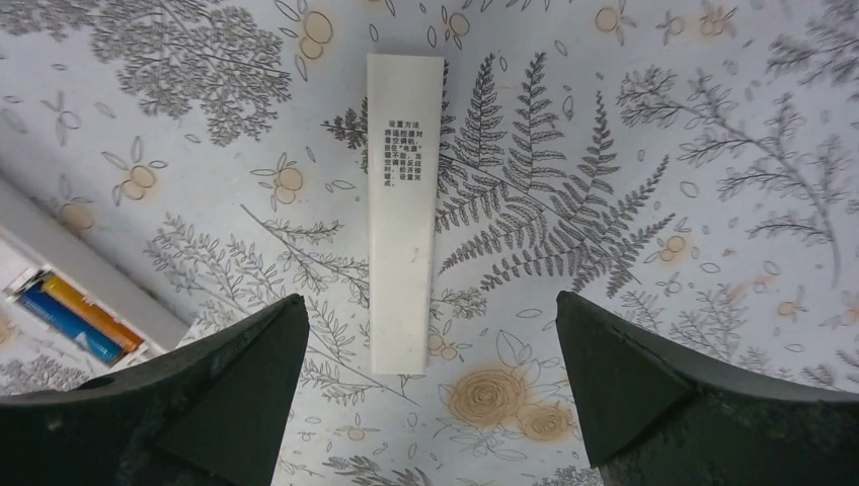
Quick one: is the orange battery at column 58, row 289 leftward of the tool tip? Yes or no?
yes

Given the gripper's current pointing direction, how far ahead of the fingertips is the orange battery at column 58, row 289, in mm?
Approximately 18 mm.

